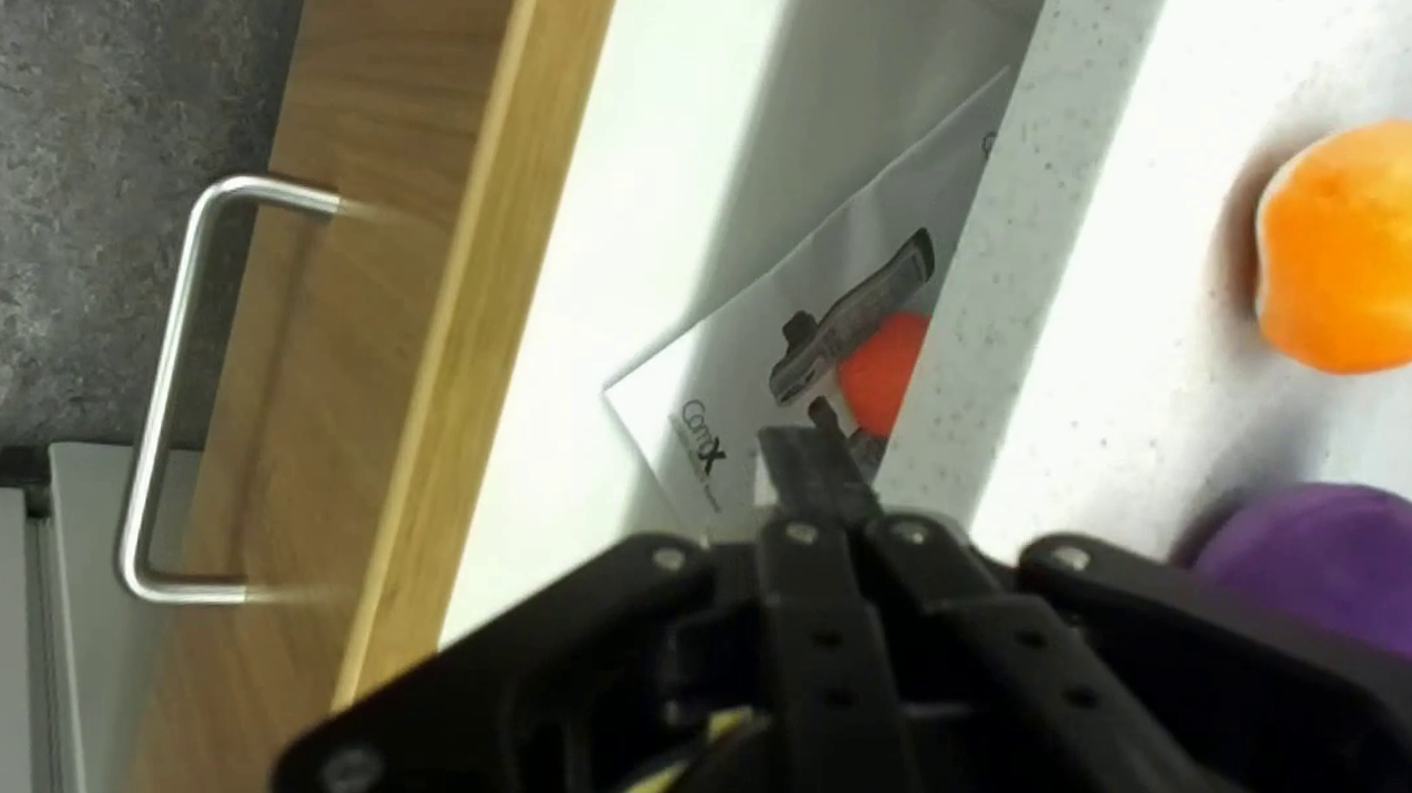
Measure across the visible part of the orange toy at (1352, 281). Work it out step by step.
True size ≈ 5.3 cm
Endpoints: (1352, 129), (1352, 372)
Size in pixels = 372 - 129 = 243 px
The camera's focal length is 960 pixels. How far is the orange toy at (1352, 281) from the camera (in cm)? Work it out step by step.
Depth = focal length * true size / size in pixels = 960 * 5.3 / 243 = 20.9 cm
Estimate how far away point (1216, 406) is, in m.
0.24
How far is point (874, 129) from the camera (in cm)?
35.9
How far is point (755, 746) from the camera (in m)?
0.09
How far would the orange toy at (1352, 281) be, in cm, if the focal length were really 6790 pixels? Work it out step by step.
Depth = focal length * true size / size in pixels = 6790 * 5.3 / 243 = 148.1 cm
